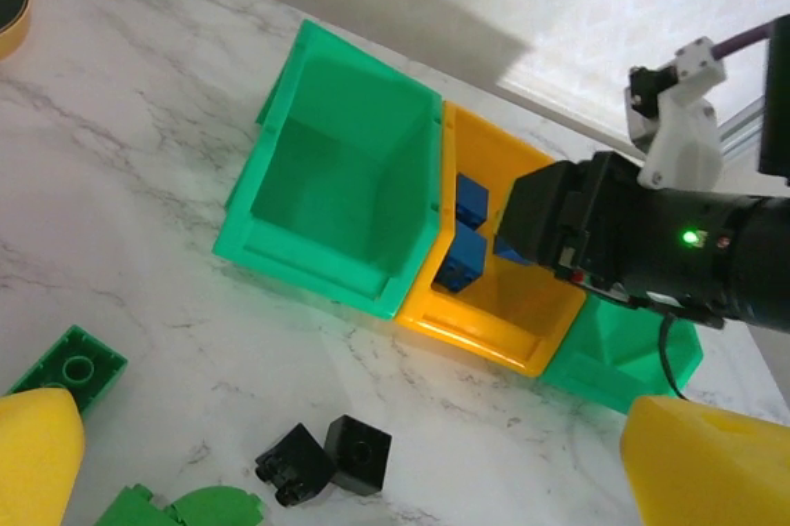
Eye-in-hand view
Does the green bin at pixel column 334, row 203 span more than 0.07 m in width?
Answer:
yep
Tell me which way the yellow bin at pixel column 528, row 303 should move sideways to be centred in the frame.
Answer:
left
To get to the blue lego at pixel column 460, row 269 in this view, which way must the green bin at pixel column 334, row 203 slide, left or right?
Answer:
right
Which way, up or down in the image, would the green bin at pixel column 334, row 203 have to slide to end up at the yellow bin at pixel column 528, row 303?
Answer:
down
